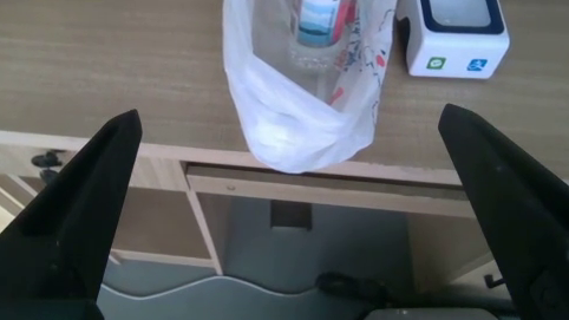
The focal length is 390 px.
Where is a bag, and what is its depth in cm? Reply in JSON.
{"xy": [300, 59], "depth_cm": 41.7}
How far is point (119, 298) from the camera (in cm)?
95.8
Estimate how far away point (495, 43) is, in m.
0.39
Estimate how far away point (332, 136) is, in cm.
30.3
